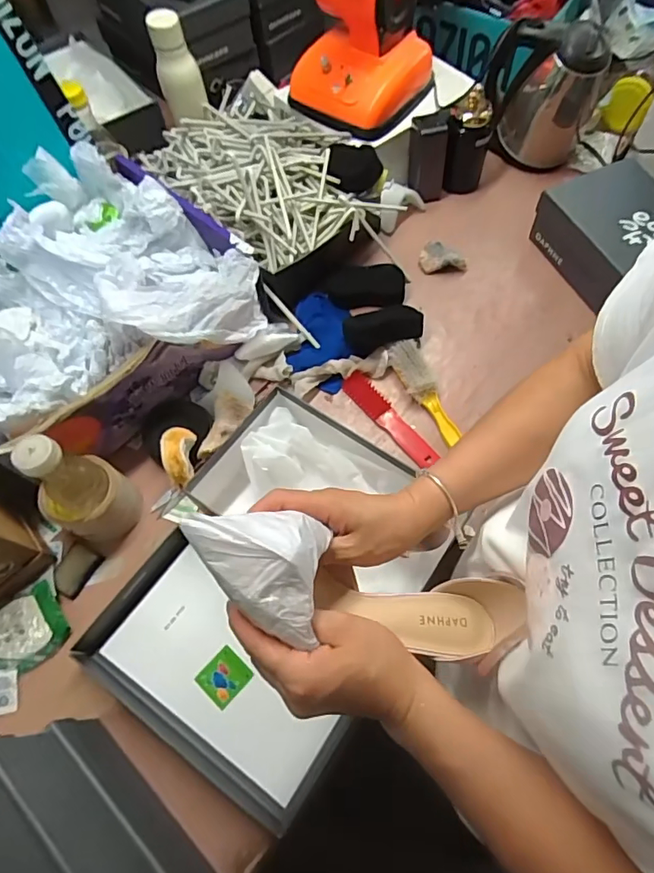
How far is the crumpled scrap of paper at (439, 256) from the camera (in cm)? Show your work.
Opposite edges: (418, 260), (465, 260)
Physical size ≈ 8.1 cm
Size in the image = 465 − 418 = 47 px
Focal length ≈ 500 px
Distance from the camera = focal length × physical size / size in the image = 500 × 8.1 / 47 = 86.2 cm
